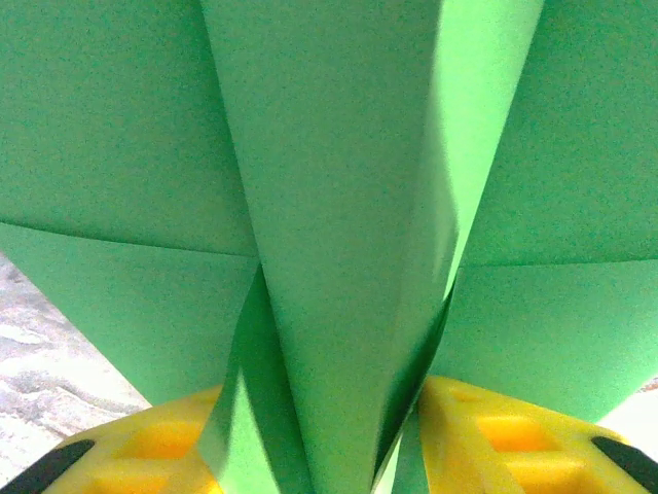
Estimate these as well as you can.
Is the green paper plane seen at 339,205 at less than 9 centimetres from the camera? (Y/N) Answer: Y.
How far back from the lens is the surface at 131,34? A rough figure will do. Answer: Approximately 7 centimetres.
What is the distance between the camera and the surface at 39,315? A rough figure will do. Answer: Depth: 9 centimetres.
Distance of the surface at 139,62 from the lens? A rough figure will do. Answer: Roughly 7 centimetres from the viewpoint.
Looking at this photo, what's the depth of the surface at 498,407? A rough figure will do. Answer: 7 centimetres.
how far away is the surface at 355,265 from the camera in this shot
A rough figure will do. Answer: 7 centimetres.
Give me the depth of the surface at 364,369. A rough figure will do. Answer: 7 centimetres from the camera.
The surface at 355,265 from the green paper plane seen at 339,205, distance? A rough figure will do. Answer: Approximately 1 centimetre.
